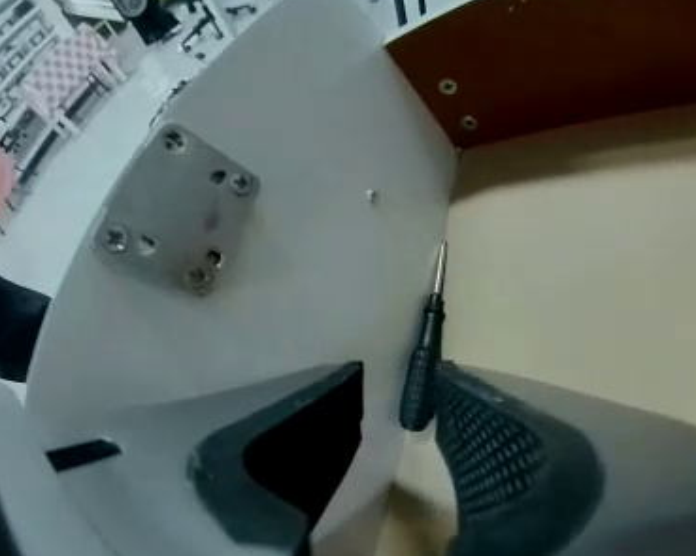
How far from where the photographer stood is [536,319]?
0.391 ft

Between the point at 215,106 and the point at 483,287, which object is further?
the point at 483,287

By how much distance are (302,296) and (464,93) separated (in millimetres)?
152

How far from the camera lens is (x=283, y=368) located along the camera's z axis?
103 millimetres

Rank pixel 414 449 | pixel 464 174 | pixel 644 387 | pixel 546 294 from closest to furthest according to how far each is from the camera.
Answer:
pixel 644 387
pixel 546 294
pixel 414 449
pixel 464 174

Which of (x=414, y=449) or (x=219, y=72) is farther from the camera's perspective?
(x=414, y=449)

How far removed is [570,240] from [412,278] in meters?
0.085

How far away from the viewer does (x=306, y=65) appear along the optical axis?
0.335 ft

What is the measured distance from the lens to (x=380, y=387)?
0.136 m

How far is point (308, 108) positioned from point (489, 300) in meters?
0.129

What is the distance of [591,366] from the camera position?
9.6 centimetres

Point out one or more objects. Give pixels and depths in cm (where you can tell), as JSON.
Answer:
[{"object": "drawer floor", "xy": [670, 245]}, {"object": "small black-handled screwdriver", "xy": [419, 360], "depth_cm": 15.0}]

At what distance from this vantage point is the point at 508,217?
0.143 m

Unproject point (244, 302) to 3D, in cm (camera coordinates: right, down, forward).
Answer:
(-3.3, 0.8, 9.3)

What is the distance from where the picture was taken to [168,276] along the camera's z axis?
0.244 feet

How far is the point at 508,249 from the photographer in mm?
138

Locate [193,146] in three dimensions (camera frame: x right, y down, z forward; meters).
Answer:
(-0.044, -0.034, 0.071)

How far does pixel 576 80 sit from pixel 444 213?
0.115 metres
